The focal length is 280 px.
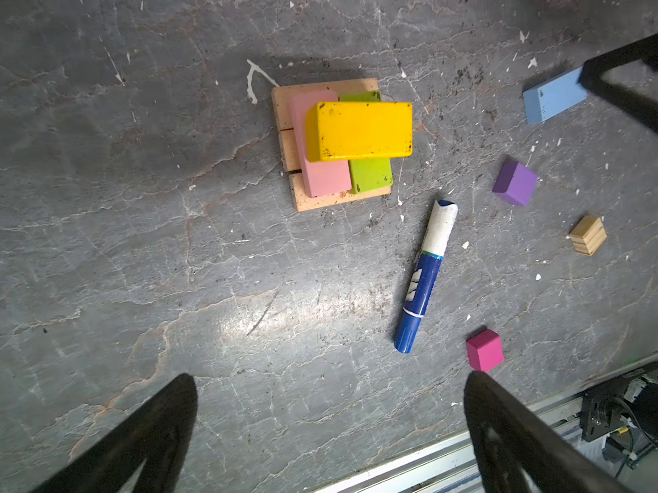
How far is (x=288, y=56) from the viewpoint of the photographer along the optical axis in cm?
18.4

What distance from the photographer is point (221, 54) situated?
173 millimetres

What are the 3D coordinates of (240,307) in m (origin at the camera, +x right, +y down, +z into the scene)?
(-0.066, 0.042, 0.210)

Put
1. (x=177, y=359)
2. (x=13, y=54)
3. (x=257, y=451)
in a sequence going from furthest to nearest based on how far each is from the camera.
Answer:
(x=257, y=451) → (x=177, y=359) → (x=13, y=54)

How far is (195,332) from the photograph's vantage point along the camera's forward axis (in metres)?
0.203

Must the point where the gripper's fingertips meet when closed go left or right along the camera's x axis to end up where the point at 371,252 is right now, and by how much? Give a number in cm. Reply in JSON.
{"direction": "right", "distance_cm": 3.6}

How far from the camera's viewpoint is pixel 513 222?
0.278m

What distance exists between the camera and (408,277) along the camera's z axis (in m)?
0.251

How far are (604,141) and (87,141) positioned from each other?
1.547 feet

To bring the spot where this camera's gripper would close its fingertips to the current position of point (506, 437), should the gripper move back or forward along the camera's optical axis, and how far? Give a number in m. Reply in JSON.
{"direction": "back", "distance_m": 0.022}

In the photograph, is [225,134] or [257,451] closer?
[225,134]

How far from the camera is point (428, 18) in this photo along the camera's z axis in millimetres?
209

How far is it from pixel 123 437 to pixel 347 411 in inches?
8.91

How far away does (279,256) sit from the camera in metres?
0.211

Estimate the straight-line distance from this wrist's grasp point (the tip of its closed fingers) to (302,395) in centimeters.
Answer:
16.3

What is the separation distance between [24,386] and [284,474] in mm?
199

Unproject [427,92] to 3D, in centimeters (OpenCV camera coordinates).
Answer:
(8.0, -11.9, 22.1)

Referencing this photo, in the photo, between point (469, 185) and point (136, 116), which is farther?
point (469, 185)

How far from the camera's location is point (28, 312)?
171 mm

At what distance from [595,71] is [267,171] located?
0.230 m

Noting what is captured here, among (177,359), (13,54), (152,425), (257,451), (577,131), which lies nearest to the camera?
(152,425)

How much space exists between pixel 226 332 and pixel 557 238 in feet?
1.145

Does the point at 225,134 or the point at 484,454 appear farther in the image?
the point at 225,134

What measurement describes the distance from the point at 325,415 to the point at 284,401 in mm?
43

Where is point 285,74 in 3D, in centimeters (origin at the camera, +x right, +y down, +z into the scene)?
(-3.0, -11.1, 18.6)

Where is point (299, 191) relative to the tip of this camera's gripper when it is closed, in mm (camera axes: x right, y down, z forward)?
(-20, -83, 95)

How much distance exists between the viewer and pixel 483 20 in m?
0.224
